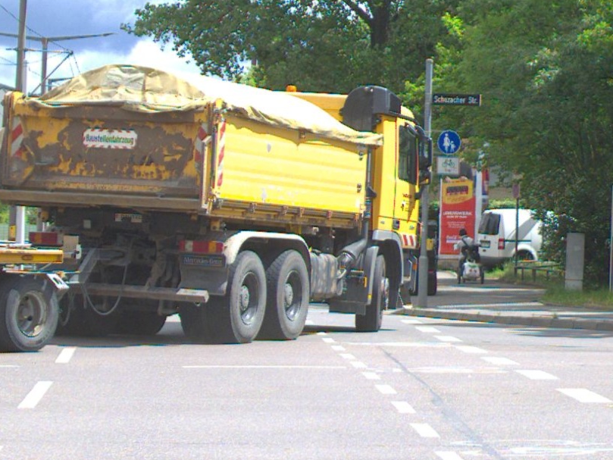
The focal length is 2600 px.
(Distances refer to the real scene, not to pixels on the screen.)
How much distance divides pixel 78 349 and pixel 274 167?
3.71 meters

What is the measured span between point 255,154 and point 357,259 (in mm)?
3828

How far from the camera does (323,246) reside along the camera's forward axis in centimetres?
3201

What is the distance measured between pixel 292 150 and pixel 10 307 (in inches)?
198

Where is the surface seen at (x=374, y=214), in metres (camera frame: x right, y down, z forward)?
(0.85, -0.20, 32.20)

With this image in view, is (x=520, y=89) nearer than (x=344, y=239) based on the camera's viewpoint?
No

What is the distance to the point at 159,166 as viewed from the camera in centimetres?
2829

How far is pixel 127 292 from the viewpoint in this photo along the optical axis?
28729 millimetres

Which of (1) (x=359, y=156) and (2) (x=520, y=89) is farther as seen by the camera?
(2) (x=520, y=89)

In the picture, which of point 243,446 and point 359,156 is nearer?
point 243,446

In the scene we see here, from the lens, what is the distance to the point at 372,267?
1297 inches

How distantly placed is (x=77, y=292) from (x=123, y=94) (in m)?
2.23

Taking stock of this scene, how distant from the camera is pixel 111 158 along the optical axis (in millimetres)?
28512

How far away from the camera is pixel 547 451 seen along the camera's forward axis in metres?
15.7

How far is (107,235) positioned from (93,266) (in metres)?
1.09

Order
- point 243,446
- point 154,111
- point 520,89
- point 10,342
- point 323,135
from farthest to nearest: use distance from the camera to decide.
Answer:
point 520,89 > point 323,135 > point 154,111 > point 10,342 > point 243,446

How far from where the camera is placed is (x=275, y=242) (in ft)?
101

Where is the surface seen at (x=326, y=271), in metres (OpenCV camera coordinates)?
(0.24, 0.50, 31.26)

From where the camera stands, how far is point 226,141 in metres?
28.0

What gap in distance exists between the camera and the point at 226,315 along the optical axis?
94.7ft

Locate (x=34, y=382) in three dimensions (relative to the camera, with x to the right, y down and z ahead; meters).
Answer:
(-2.25, 1.25, 21.57)

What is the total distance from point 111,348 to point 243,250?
8.27ft

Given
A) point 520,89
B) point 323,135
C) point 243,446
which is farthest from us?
point 520,89
